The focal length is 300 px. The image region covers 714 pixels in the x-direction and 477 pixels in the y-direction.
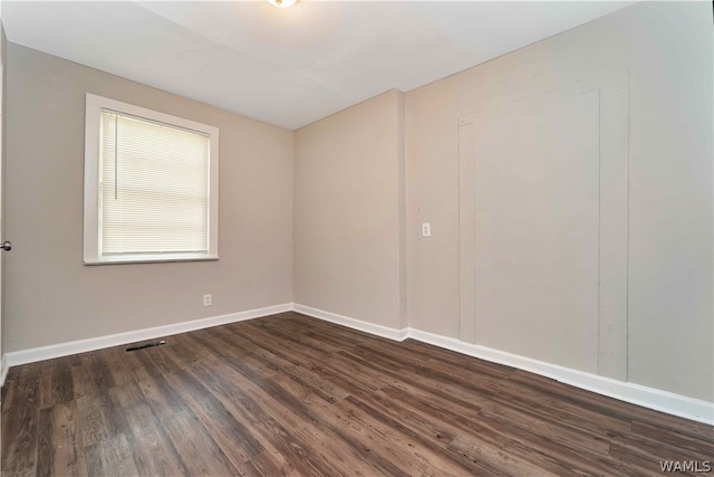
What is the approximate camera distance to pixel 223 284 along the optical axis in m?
3.55

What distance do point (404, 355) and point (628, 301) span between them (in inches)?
64.7

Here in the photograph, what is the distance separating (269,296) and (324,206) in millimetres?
1433

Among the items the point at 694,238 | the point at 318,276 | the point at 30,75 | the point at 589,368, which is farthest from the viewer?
the point at 318,276

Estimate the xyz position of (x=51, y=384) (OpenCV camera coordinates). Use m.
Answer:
(-2.11, 1.01, 2.04)

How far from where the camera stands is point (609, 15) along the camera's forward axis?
1968mm

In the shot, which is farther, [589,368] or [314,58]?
[314,58]

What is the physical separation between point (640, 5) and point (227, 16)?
2697mm

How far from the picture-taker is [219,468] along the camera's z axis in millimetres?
1335

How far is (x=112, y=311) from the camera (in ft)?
9.12

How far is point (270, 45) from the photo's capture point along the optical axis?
7.72 ft

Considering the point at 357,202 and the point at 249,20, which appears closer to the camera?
the point at 249,20

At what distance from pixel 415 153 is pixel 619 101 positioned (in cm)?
158

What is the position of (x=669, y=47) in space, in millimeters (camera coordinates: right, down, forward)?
(1886, -1150, 1780)

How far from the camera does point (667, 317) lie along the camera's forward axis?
5.87 ft

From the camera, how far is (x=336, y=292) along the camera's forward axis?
3684 millimetres

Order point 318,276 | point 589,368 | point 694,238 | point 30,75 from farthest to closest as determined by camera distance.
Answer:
point 318,276
point 30,75
point 589,368
point 694,238

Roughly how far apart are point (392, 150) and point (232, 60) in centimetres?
166

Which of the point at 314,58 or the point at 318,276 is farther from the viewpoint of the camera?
the point at 318,276

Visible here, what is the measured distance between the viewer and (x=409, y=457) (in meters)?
1.41

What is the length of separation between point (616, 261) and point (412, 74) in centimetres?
222

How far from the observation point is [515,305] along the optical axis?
239cm

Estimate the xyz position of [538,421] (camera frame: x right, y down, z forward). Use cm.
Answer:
(103, 104, 168)
